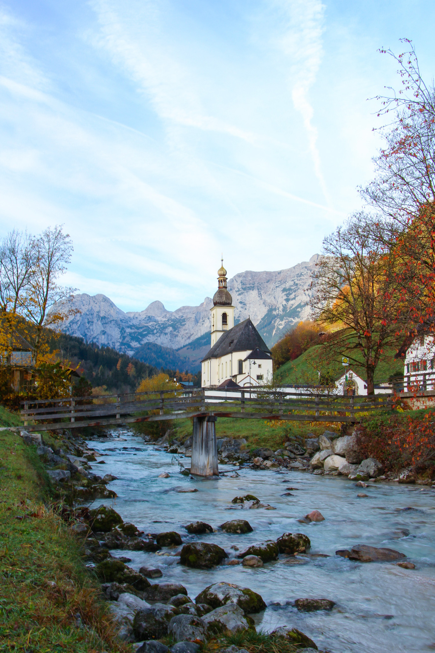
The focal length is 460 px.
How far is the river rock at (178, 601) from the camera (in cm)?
687.5
